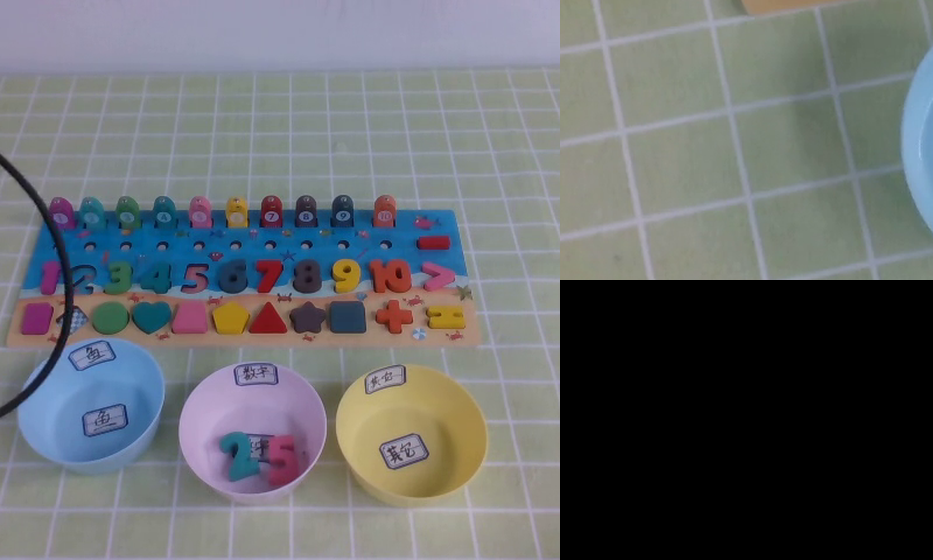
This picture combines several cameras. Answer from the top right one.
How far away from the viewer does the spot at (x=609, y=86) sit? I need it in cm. 36 centimetres from the camera.
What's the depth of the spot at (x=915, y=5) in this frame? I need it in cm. The spot at (x=915, y=5) sits about 35 centimetres away.
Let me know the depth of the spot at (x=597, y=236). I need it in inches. 14 inches or so.
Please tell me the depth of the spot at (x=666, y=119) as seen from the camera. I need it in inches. Around 14 inches.
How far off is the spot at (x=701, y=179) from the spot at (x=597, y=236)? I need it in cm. It comes to 5 centimetres.
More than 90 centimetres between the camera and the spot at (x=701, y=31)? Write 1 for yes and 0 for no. 0
